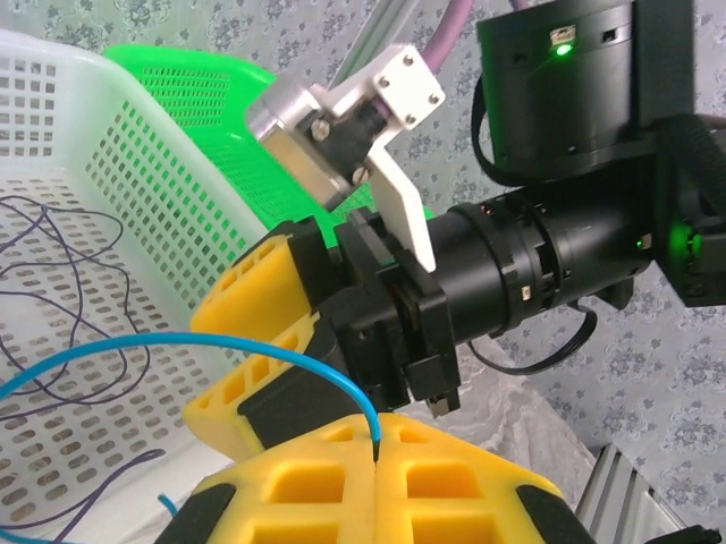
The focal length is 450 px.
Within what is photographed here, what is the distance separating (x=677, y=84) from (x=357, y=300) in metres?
0.13

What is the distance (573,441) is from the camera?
0.59 meters

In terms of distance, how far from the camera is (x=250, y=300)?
0.20 meters

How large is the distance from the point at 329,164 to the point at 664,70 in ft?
0.39

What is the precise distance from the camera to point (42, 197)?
14.49 inches

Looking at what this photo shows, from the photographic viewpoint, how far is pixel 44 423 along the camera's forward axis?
26.1 cm

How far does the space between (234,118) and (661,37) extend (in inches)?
21.36

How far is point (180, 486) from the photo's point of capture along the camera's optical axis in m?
0.19

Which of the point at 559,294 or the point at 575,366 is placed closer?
the point at 559,294

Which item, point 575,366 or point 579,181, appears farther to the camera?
point 575,366

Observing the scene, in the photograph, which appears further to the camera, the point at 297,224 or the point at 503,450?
the point at 503,450

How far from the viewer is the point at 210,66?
519 millimetres

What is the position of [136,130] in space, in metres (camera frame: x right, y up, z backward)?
(-0.195, 0.119, -0.371)

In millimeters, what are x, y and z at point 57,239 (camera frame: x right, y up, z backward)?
(-246, 26, -348)

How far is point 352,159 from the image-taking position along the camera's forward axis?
0.453 ft

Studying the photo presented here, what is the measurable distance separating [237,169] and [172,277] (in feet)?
0.79

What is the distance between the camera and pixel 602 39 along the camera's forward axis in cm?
14.4

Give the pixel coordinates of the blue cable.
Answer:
(204, 339)
